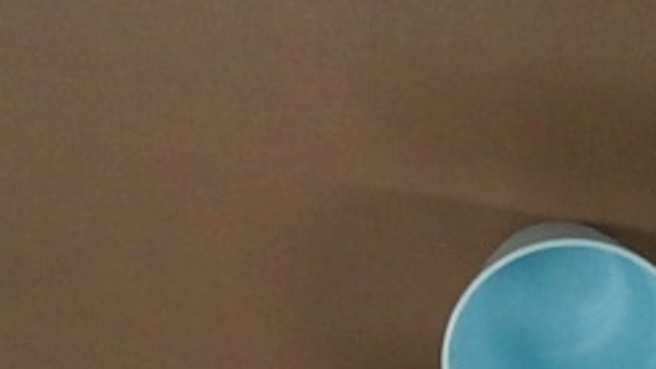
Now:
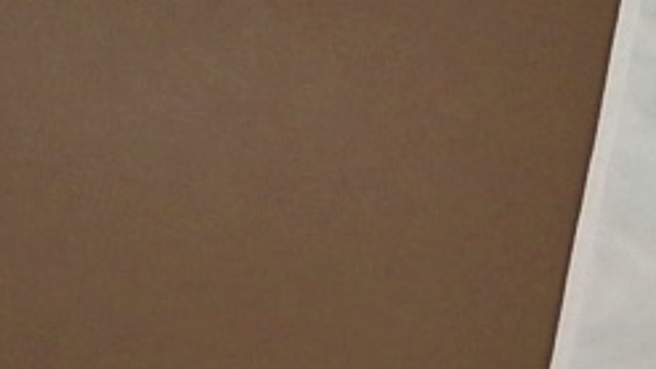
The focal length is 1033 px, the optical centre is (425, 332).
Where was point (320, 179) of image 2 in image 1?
[500, 84]
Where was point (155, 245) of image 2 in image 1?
[225, 188]
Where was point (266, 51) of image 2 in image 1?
out of view
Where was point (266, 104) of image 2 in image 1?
out of view
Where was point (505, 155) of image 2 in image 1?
out of view
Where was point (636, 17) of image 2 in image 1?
out of view
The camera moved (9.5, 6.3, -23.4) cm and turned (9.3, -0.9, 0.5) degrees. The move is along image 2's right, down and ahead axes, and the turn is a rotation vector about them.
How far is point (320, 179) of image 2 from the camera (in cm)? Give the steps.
In image 1: (500, 84)
Lens distortion: small
Corrected for the turn = (500, 84) rotated by (-9.3, 0.9, -0.5) degrees = (513, 255)
Parallax in x = 513 − 320 = 193 px
Pixels from centre = 513 − 425 = 88 px
Depth = (focal length × move right − pixels from centre × move ahead) ÷ parallax = (1033 × 9.5 − 88 × (-23.4)) ÷ 193 = (9813.5 − (-2059.2)) ÷ 193 = 11872.7 ÷ 193 = 61.5 cm
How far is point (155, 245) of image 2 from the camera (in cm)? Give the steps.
In image 1: (225, 188)
Lens distortion: small
Corrected for the turn = (225, 188) rotated by (-9.3, 0.9, -0.5) degrees = (243, 358)
Parallax in y = 358 − 245 = 113 px
Pixels from centre = 358 − 332 = 26 px
Depth = (focal length × move down − pixels from centre × move ahead) ÷ parallax = (1033 × 6.3 − 26 × (-23.4)) ÷ 113 = (6507.9 − (-608.4)) ÷ 113 = 7116.3 ÷ 113 = 63.0 cm
